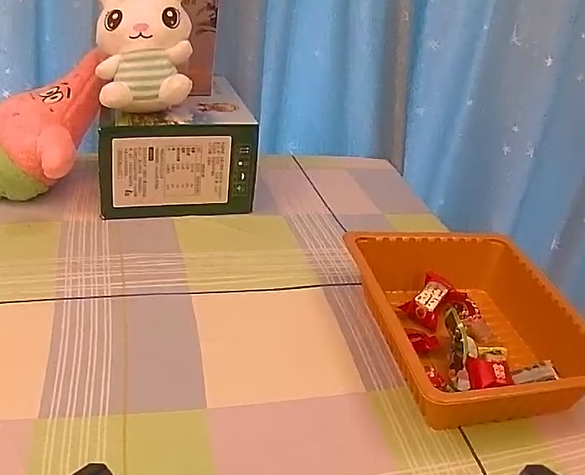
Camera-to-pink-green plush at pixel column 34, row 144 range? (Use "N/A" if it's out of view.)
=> approximately 0.759 metres
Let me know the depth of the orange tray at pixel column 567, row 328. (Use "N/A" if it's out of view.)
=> approximately 0.579 metres
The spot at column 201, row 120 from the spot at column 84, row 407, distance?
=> approximately 0.407 metres
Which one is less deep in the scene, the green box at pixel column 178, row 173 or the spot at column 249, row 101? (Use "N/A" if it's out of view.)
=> the green box at pixel column 178, row 173
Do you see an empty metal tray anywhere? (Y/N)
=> N
